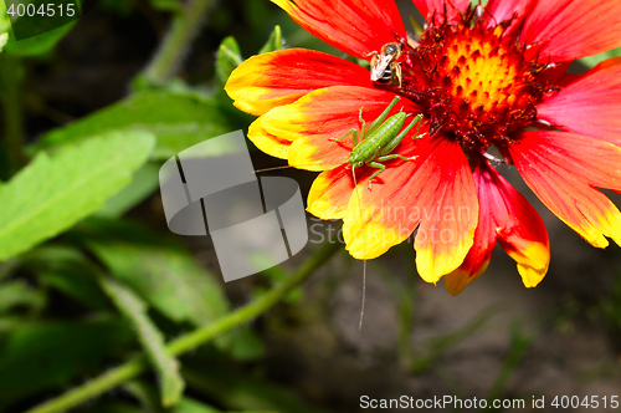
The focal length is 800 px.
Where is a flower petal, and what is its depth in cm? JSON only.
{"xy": [327, 123], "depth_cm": 10.7}
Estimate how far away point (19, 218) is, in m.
0.12
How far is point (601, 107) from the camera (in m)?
0.12
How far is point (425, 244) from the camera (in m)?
0.10
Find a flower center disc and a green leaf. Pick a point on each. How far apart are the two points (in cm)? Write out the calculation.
Flower center disc: at (473, 82), depth ≈ 11.8 cm
Green leaf: at (154, 118), depth ≈ 14.1 cm
Gap in the image plane ≈ 5.2 cm
Depth gap = 14.1 - 11.8 = 2.3 cm
Total distance = √(gap in the image plane² + depth gap²) = √(5.2² + 2.3²) = 5.7 cm
